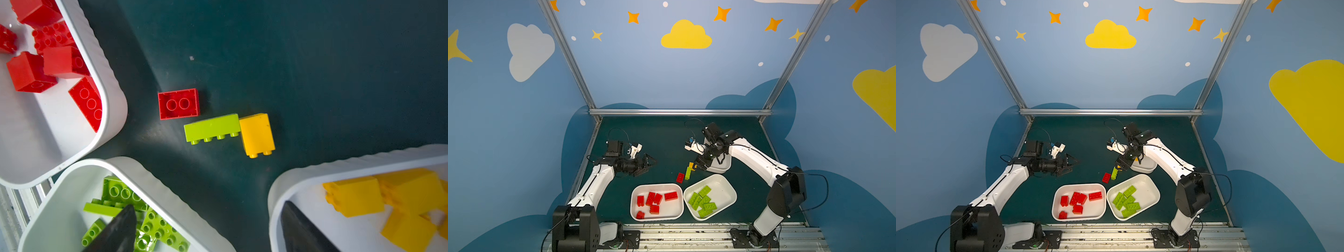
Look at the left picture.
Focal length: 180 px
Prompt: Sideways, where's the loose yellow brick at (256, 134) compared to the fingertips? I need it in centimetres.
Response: Seen from the wrist camera, the loose yellow brick at (256, 134) is offset from the fingertips by 6.0 centimetres to the right.

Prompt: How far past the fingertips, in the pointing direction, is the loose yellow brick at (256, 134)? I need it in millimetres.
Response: Ignoring sideways offset, the loose yellow brick at (256, 134) is ahead of the fingertips along the gripper's axis by 104 millimetres.

